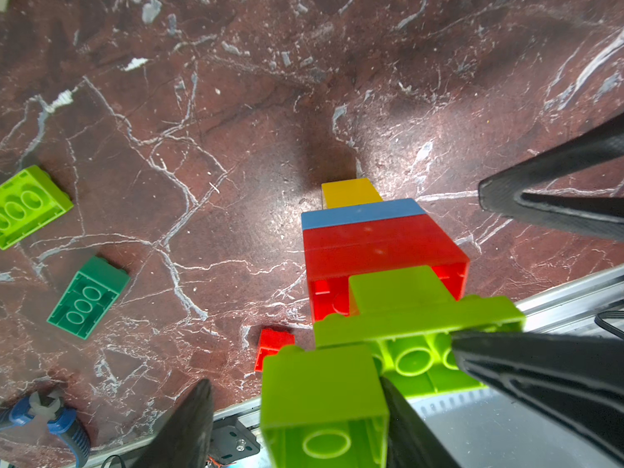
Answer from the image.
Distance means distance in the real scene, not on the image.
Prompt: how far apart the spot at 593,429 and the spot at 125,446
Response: 0.461 m

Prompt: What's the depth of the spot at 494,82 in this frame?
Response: 0.177 m

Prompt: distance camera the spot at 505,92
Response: 0.181 m

